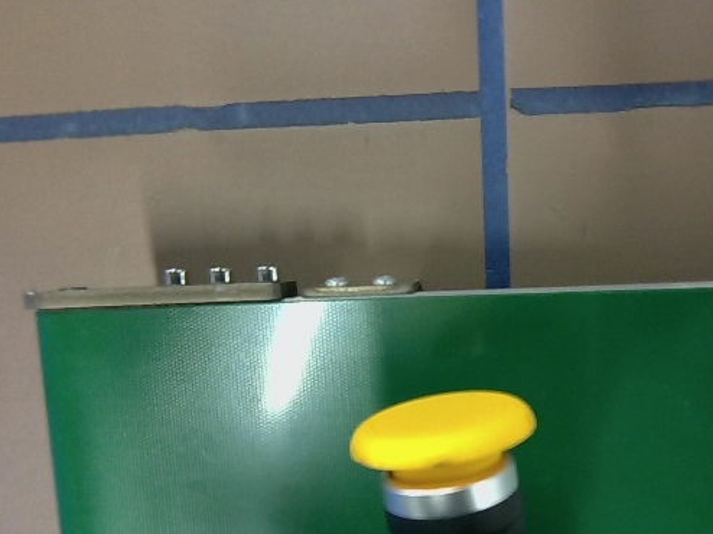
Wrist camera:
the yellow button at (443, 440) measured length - 0.042 m
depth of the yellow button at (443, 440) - 0.141 m
